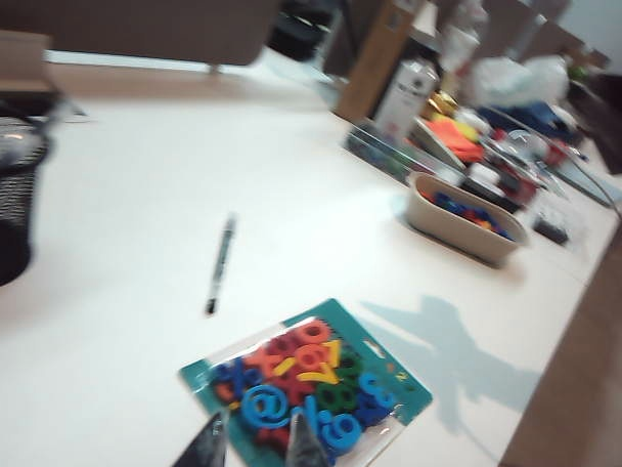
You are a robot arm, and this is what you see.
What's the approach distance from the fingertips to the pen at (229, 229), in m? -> about 0.366 metres
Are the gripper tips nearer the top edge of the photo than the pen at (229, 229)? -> no
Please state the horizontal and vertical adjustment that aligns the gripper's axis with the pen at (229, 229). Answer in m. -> 0.071 metres to the left; 0.139 metres down
